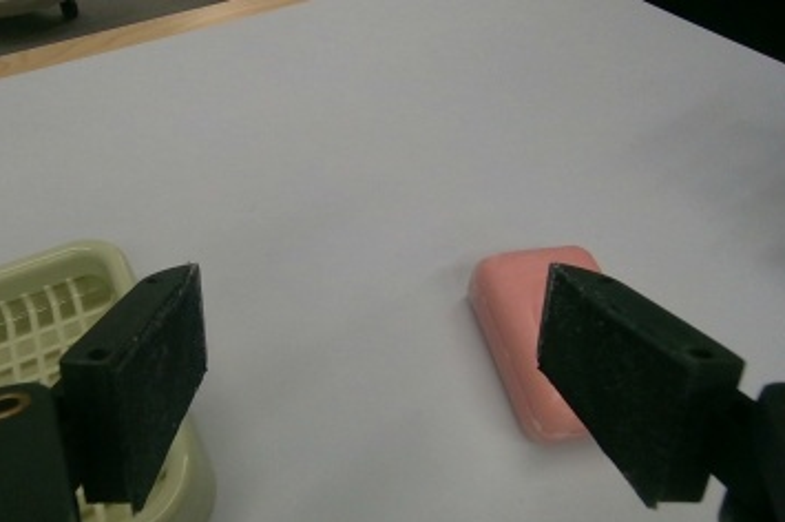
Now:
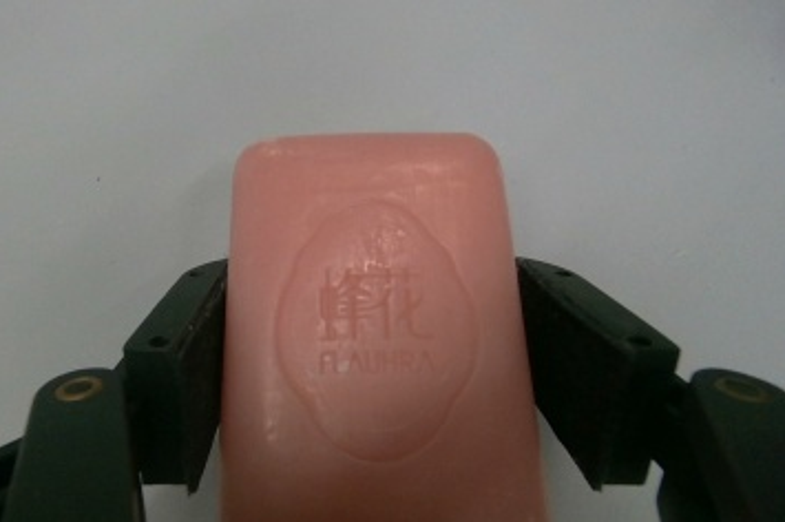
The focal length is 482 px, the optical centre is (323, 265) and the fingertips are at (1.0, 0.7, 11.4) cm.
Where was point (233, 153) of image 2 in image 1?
[471, 260]
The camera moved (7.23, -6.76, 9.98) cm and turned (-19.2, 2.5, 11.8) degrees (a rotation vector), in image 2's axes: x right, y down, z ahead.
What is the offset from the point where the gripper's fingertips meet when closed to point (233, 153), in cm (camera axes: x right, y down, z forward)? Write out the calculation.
Same point in image 1: (471, 260)
Lens distortion: small
Without the rotation = (471, 260) rotated by (19.2, -2.5, -11.8) degrees = (436, 63)
Disparity in x = 436 − 233 = 203 px
Pixels from centre = 436 − 323 = 113 px
Depth = (focal length × move right − pixels from centre × move ahead) / disparity = (482 × 7.23 − 113 × 9.98) / 203 = (3484.86 − 1127.74) / 203 = 2357.12 / 203 = 11.6 cm
Right of the camera = (x − centre x) × depth / focal length = (233 − 323) × 11.6 / 482 = -2.2 cm
Down from the camera = (y − centre y) × depth / focal length = (153 − 265) × 11.6 / 482 = -2.7 cm
From the fingertips = (right, down, depth) − fingertips = (-2.2, -2.7, 11.6) − (1.0, 0.7, 11.4) = (-3.2, -3.4, 0.2) cm
Would the fingertips close on that exact spot? no
